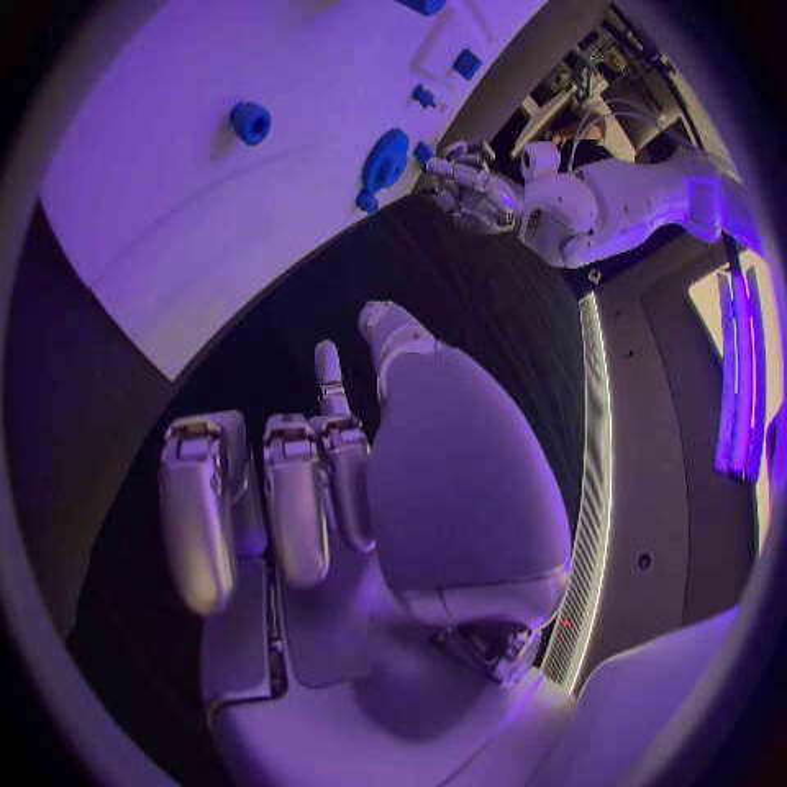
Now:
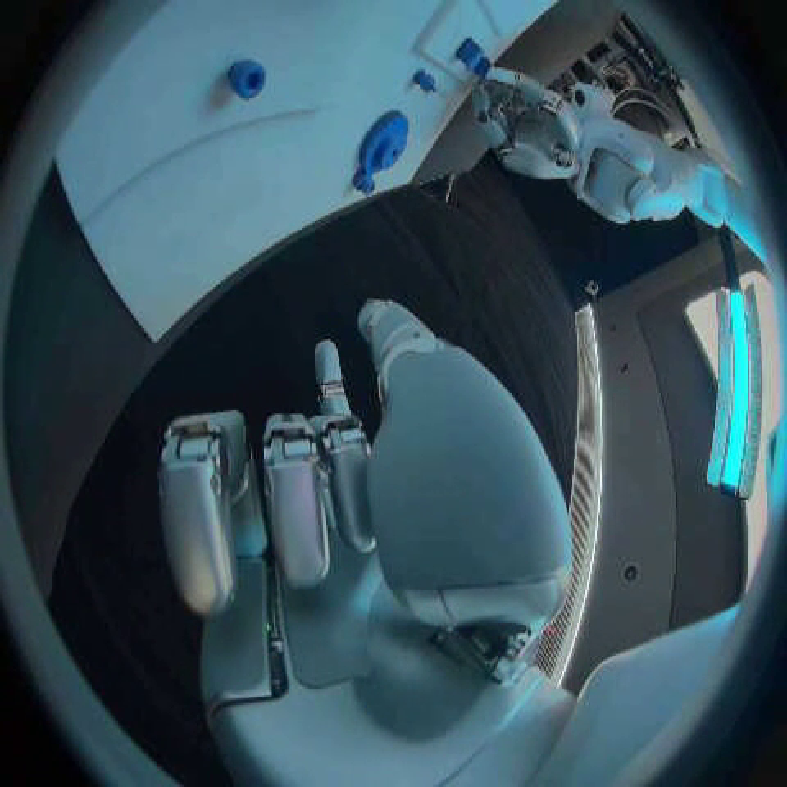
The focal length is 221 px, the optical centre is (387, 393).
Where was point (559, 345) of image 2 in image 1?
[563, 334]
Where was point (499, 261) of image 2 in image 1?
[499, 256]
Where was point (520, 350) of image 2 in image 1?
[525, 343]
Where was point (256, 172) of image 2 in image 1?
[265, 208]
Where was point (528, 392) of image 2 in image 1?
[535, 385]
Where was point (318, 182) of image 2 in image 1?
[324, 208]
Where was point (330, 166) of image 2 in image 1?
[334, 191]
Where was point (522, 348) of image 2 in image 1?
[526, 342]
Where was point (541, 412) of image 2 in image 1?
[549, 404]
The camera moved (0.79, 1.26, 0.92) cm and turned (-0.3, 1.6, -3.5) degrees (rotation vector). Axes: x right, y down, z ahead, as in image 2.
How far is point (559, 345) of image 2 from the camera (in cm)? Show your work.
Match in image 1: (563, 334)
Lens distortion: too large to triangulate
Estimated depth ≈ 142.8 cm
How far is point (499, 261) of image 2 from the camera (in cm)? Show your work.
Match in image 1: (499, 256)
Lens distortion: too large to triangulate
Estimated depth ≈ 115.8 cm
